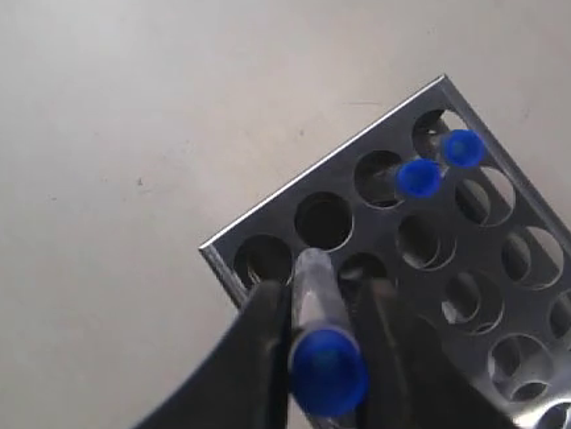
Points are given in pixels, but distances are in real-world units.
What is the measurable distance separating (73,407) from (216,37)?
18.7 cm

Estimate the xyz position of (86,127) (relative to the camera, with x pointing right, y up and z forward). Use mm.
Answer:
(-98, 43, 328)

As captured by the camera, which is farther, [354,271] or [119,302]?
[119,302]

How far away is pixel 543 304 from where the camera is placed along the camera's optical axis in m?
0.22

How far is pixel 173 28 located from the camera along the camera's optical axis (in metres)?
0.33

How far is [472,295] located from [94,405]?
185mm

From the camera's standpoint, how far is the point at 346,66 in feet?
1.04

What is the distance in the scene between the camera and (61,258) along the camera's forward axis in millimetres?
322

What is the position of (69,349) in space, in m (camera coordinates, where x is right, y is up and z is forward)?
(-0.100, -0.061, 0.318)

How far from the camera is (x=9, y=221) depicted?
12.88 inches

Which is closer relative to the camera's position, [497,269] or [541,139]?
[497,269]

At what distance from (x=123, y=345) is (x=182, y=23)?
6.27 inches

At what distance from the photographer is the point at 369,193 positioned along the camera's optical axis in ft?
0.75

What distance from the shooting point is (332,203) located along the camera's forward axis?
0.23 metres

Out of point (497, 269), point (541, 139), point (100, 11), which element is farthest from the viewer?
point (100, 11)

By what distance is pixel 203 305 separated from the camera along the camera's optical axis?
313 millimetres

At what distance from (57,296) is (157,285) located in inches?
1.86

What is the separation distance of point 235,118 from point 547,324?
174 millimetres

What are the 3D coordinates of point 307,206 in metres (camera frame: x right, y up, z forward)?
(0.008, 0.003, 0.229)

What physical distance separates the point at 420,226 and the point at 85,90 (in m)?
0.19

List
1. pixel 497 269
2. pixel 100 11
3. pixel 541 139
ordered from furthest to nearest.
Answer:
1. pixel 100 11
2. pixel 541 139
3. pixel 497 269

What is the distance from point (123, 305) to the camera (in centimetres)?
31.7

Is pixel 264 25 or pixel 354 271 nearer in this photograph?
pixel 354 271
